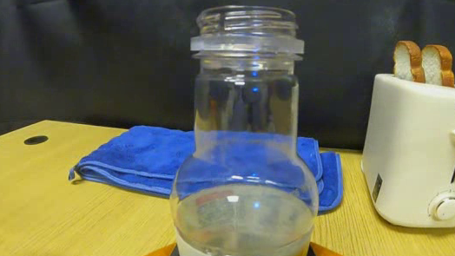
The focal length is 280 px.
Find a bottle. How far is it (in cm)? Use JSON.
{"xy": [243, 200], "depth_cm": 9.3}
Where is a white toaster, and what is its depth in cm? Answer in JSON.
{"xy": [437, 124], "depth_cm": 19.7}
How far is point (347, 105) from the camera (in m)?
0.43
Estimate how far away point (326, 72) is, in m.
0.42
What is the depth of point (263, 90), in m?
0.09
